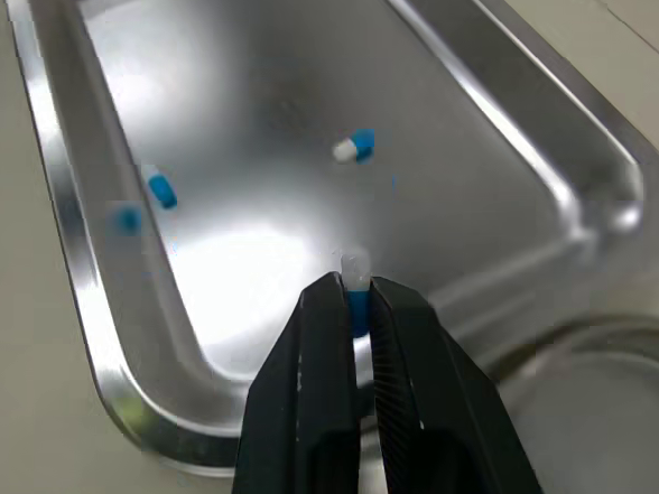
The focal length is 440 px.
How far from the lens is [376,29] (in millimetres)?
233

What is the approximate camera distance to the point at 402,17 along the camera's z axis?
23.7cm

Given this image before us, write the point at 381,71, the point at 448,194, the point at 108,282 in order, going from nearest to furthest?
1. the point at 108,282
2. the point at 448,194
3. the point at 381,71

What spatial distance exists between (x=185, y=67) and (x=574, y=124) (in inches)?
7.12

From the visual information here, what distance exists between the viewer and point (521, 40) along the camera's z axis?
19.2 centimetres

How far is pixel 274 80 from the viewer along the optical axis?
21.6cm

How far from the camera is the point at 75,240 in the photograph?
150 mm

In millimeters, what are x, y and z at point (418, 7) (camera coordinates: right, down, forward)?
(47, -128, 235)

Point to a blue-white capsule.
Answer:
(354, 264)

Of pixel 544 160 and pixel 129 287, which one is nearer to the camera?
pixel 129 287

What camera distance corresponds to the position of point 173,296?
163 millimetres

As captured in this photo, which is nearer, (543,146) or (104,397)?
(104,397)

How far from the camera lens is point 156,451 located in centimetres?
12.0

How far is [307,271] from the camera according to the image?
0.17m

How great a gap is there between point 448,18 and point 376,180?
0.10 meters

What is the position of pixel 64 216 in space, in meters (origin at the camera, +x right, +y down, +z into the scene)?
(-0.096, -0.011, 0.155)

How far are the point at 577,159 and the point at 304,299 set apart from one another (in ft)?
0.48

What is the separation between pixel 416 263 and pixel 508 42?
0.365ft
